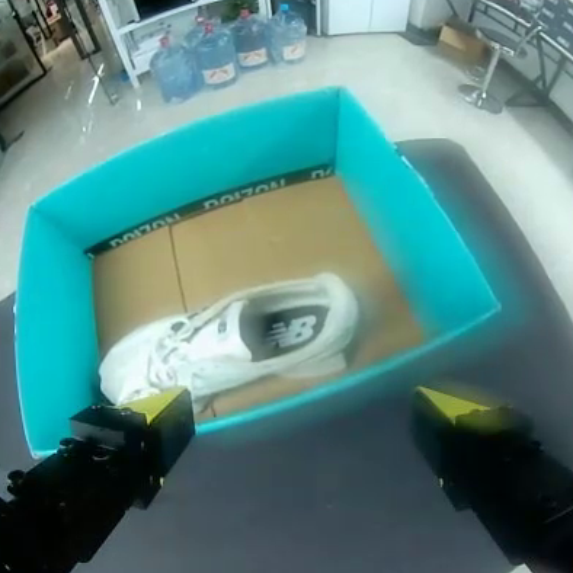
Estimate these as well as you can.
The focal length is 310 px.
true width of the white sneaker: 0.074 meters
